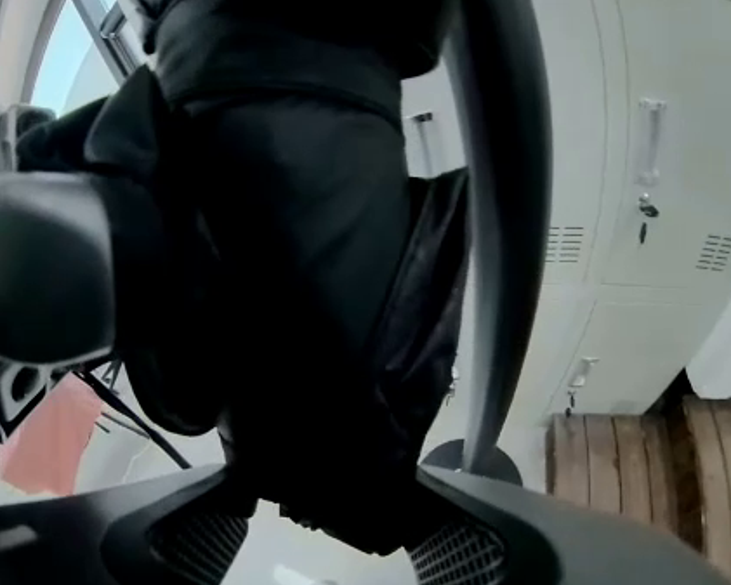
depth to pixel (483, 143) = 13 cm
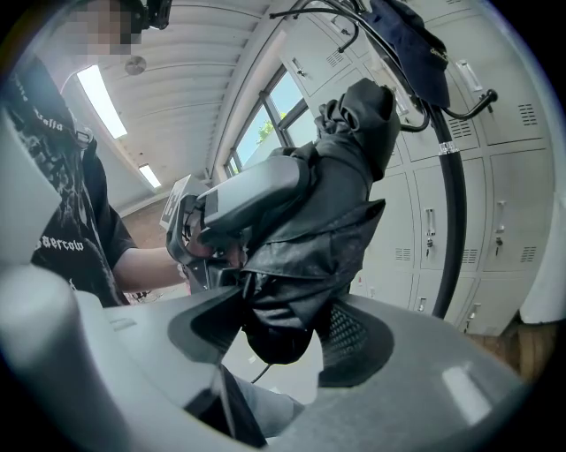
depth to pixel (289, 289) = 7 cm
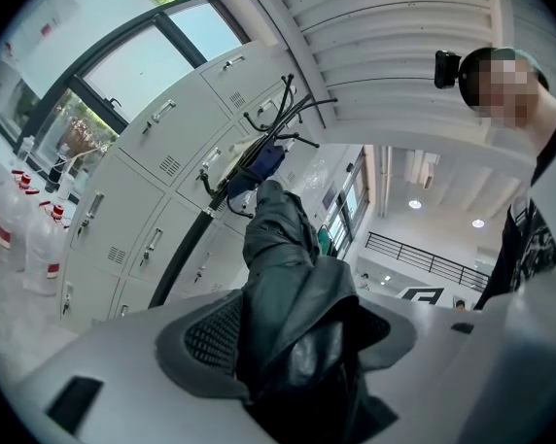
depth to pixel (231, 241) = 82 cm
